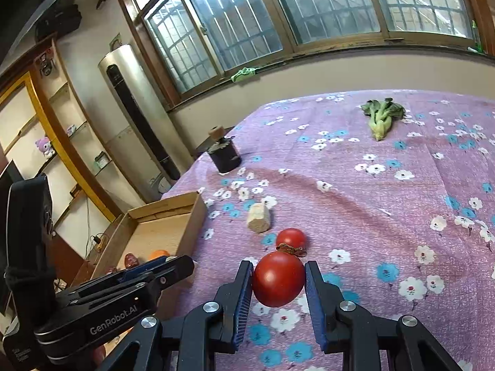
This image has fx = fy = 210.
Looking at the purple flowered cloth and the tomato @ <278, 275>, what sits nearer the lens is the tomato.
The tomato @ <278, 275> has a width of 2.7 centimetres.
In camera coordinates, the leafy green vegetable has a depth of 34.2 centimetres.
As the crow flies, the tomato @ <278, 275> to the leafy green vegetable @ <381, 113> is 38.3 centimetres.
